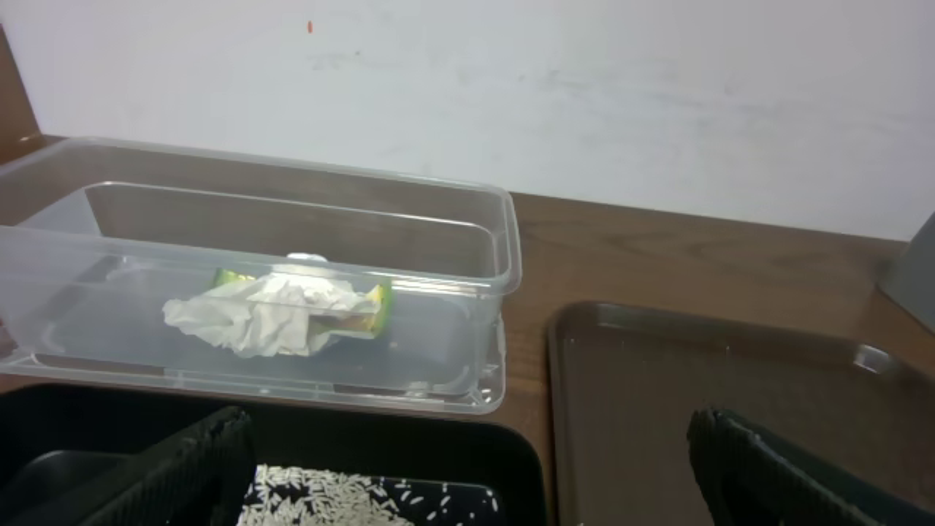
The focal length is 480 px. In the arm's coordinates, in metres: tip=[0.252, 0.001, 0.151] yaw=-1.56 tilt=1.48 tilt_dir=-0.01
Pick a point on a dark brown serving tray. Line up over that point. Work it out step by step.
Dark brown serving tray: at (701, 395)
Spot straight below the gripper: below the image
Offset right in the image ~ 0.192 m
Offset up in the image ~ 0.178 m
Image right, in the arm's axes = (cos(yaw), sin(yaw)) = (cos(-1.56), sin(-1.56)) = (0.011, -1.000)
Image up, in the arm's axes = (-sin(yaw), cos(yaw)) = (1.000, 0.011)
Move = offset right * image right + offset up * image up = 0.192 * (0.011, -1.000) + 0.178 * (1.000, 0.011) = (0.180, -0.190) m
Goal = tip + move = (0.252, 0.001) + (0.180, -0.190) = (0.432, -0.189) m
Length of the move = sqrt(0.180**2 + (-0.190)**2) = 0.262 m
Lined up already (within 0.02 m)? 0.262 >= 0.02, so no
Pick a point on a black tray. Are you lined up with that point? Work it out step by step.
Black tray: at (365, 437)
Spot straight below the gripper: below the image
Offset right in the image ~ -0.036 m
Offset up in the image ~ 0.101 m
Image right, in the arm's axes = (cos(yaw), sin(yaw)) = (cos(-1.56), sin(-1.56)) = (0.011, -1.000)
Image up, in the arm's axes = (-sin(yaw), cos(yaw)) = (1.000, 0.011)
Move = offset right * image right + offset up * image up = -0.036 * (0.011, -1.000) + 0.101 * (1.000, 0.011) = (0.101, 0.037) m
Goal = tip + move = (0.252, 0.001) + (0.101, 0.037) = (0.353, 0.038) m
Length of the move = sqrt(0.101**2 + 0.037**2) = 0.108 m
Lined up (within 0.02 m)? 0.108 >= 0.02, so no
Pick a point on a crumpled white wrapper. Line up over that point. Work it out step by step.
Crumpled white wrapper: at (278, 310)
Spot straight below the gripper: below the image
Offset right in the image ~ -0.095 m
Offset up in the image ~ 0.153 m
Image right, in the arm's axes = (cos(yaw), sin(yaw)) = (cos(-1.56), sin(-1.56)) = (0.011, -1.000)
Image up, in the arm's axes = (-sin(yaw), cos(yaw)) = (1.000, 0.011)
Move = offset right * image right + offset up * image up = -0.095 * (0.011, -1.000) + 0.153 * (1.000, 0.011) = (0.152, 0.097) m
Goal = tip + move = (0.252, 0.001) + (0.152, 0.097) = (0.404, 0.098) m
Length of the move = sqrt(0.152**2 + 0.097**2) = 0.180 m
Lined up already (within 0.02 m)? 0.180 >= 0.02, so no
